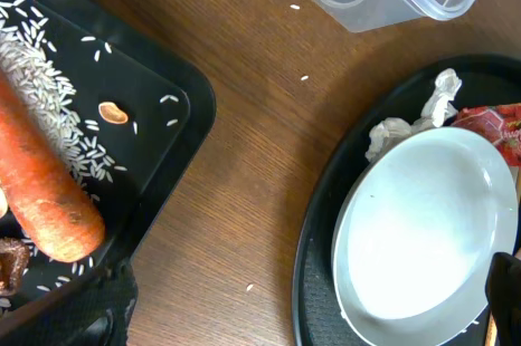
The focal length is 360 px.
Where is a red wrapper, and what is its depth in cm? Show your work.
Location: (518, 131)
Edges: (508, 104), (508, 163)
Apparent size = 163 - 104 = 59 px
True size ~ 5.2 cm
Distance from the camera = focal length * true size / apparent size = 360 * 5.2 / 59 = 31.7 cm
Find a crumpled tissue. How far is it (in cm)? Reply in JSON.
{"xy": [438, 107], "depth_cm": 27.4}
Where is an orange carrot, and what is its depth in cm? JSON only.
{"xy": [28, 151], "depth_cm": 17.8}
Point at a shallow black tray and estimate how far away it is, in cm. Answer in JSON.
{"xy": [159, 154], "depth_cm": 22.5}
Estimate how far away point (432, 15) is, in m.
0.18
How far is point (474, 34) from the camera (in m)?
0.33
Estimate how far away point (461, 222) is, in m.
0.32
